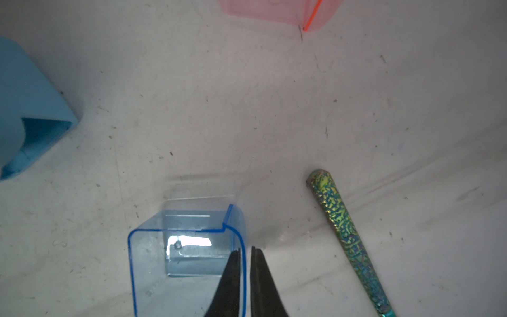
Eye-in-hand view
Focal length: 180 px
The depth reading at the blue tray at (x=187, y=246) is 114 millimetres.
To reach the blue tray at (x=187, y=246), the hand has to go left.
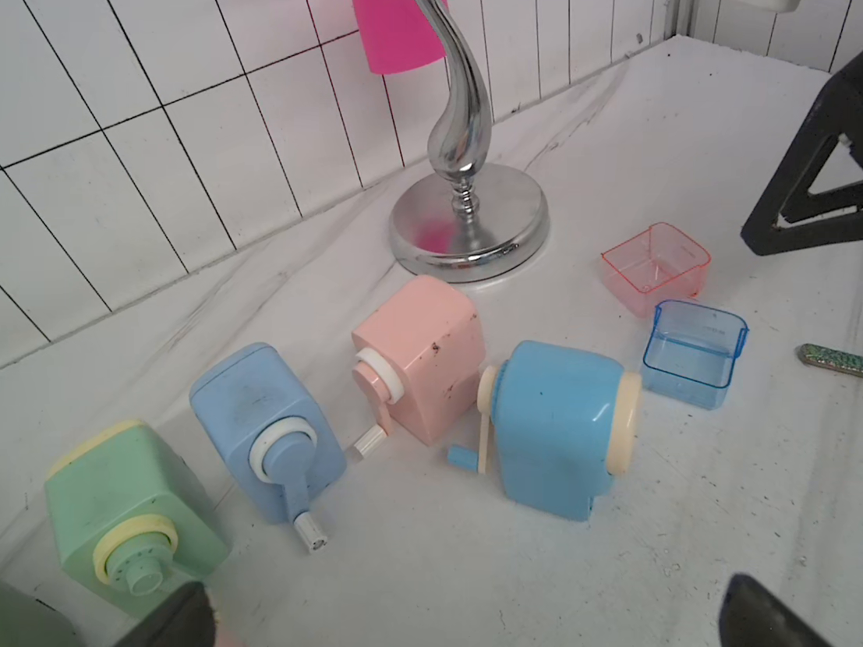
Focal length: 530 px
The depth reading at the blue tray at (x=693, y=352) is 349 millimetres.
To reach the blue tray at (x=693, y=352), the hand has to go right.
